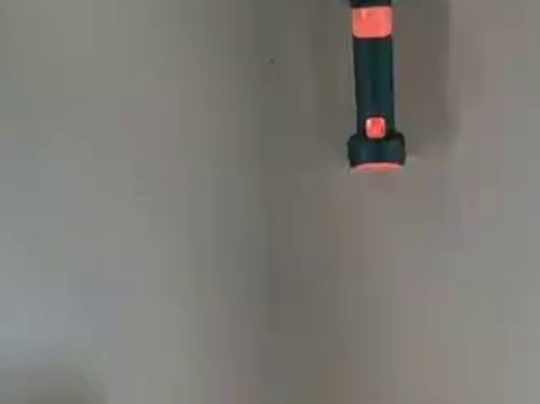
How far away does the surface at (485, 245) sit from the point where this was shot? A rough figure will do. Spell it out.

Fifty-seven centimetres.

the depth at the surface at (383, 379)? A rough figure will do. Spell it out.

Sixty centimetres.

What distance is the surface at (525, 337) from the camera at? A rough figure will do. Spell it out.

Fifty-seven centimetres.

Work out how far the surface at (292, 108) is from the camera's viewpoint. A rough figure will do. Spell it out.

Fifty-nine centimetres.

